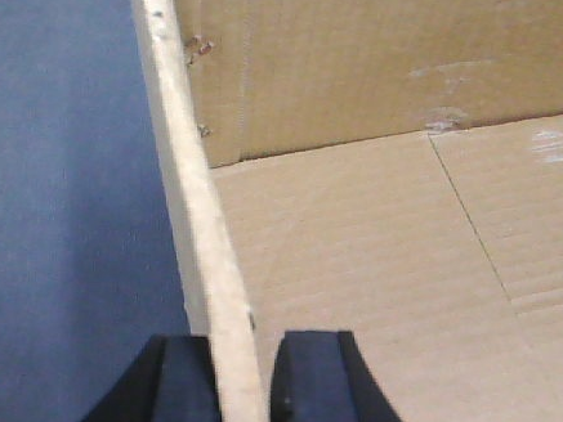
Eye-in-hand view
Question: How far is the carton near (397, 246) from where the picture was taken? A rough figure will do.
Answer: Approximately 33 centimeters.

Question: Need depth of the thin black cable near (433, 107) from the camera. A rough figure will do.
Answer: I can't see the thin black cable here.

Question: Please report the distance between the lens and point (249, 333). A rough figure will do.
Answer: I'd say 10 centimeters.

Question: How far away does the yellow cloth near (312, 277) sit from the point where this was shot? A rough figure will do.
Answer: I can't spot any yellow cloth.

